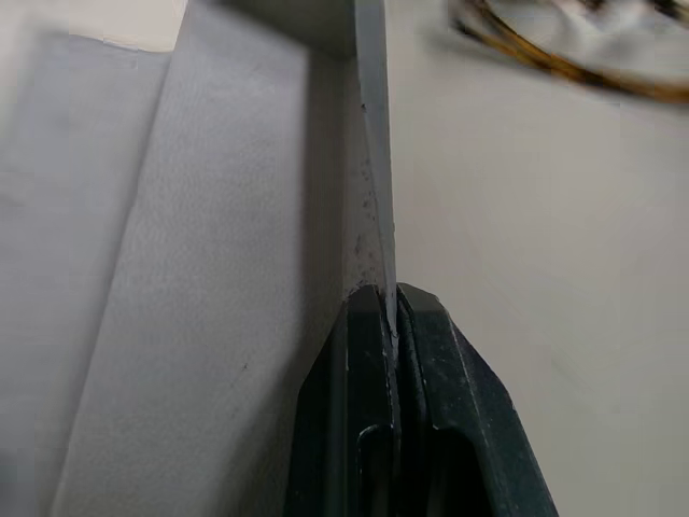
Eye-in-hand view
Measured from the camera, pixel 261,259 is 4.2 in away.
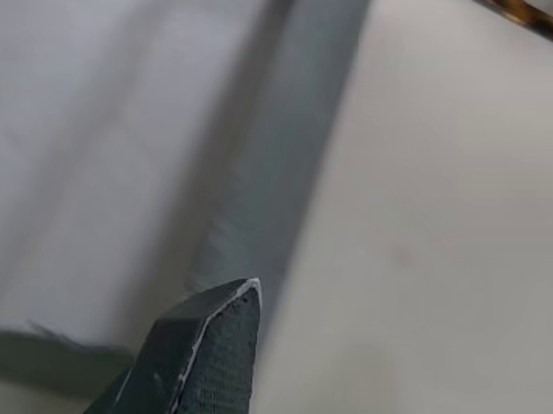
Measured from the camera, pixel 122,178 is 6.6 in away.
